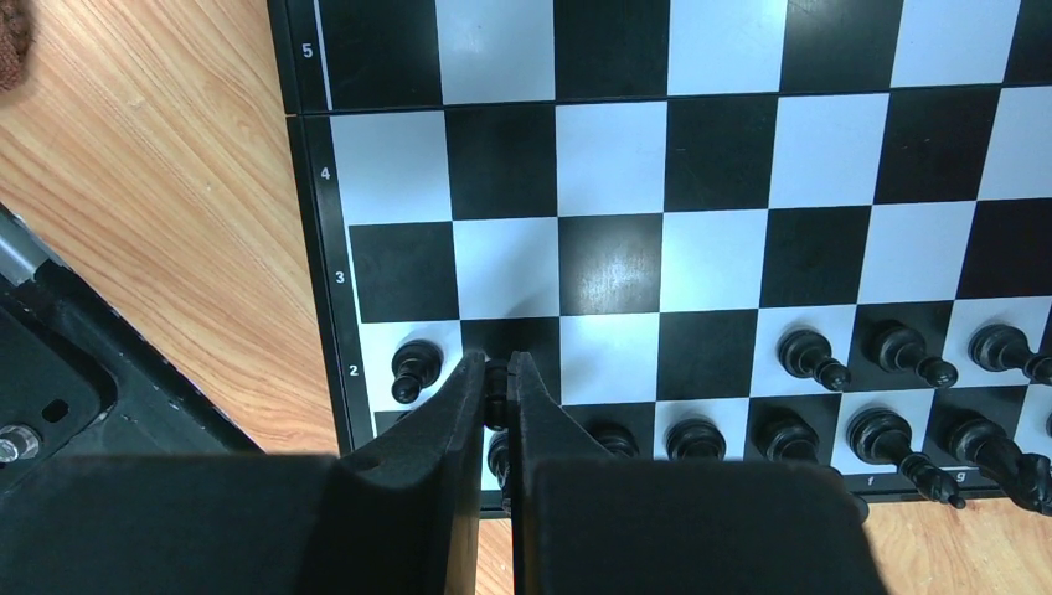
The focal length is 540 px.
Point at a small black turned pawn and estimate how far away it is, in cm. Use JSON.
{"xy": [999, 350], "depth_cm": 16.5}
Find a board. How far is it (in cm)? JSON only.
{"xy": [629, 185], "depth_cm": 15.6}
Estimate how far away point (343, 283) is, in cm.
16.5
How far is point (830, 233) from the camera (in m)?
0.16
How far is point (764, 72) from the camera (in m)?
0.15
